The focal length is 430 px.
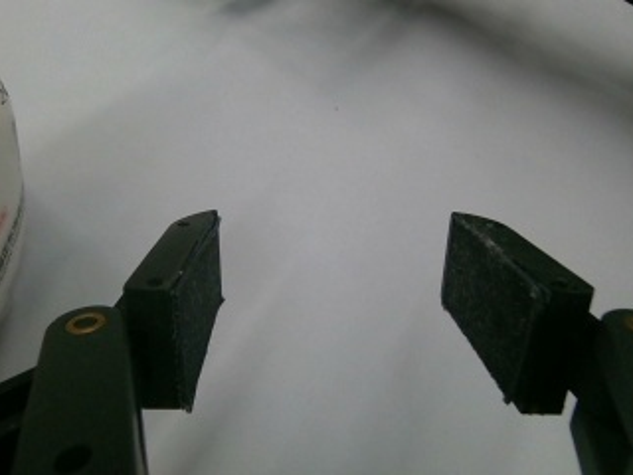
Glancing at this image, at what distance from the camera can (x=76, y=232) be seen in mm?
167

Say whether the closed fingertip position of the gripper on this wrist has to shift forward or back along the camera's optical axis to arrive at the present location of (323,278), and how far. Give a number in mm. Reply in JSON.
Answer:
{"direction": "forward", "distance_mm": 78}

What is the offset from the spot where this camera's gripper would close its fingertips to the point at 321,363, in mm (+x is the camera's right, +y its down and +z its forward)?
(-1, 48, 60)

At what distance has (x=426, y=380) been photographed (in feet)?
0.595

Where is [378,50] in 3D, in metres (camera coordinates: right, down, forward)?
(0.039, -0.119, 0.275)

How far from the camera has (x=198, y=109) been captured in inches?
8.40

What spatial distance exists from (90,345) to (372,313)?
140mm

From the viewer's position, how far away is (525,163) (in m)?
0.263

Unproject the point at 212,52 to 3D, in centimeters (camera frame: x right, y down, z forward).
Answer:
(-5.8, -10.2, 23.4)

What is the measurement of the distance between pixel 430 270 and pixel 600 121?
7.61 inches

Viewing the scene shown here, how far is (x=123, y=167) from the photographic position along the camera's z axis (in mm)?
186

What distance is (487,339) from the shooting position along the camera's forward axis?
0.290ft

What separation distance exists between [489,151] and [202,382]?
206 millimetres

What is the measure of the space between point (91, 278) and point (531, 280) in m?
0.150

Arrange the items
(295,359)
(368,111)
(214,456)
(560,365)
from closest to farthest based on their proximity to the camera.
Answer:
(560,365) < (214,456) < (295,359) < (368,111)

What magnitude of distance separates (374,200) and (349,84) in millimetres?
80

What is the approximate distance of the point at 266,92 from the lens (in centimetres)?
23.1

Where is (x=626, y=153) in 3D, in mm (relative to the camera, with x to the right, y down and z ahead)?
(204, -56, 295)

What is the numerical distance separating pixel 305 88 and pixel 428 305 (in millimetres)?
135

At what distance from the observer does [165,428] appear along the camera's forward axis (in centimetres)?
14.4

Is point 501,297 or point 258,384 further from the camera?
point 258,384

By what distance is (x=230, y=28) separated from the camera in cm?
24.7

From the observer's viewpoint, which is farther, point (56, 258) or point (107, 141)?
point (107, 141)

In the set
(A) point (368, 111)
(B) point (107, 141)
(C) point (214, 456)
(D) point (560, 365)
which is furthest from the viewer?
(A) point (368, 111)

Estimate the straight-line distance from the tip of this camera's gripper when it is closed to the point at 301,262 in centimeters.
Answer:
7.9

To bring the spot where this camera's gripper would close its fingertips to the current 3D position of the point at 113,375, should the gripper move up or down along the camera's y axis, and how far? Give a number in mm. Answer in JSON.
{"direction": "down", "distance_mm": 17}
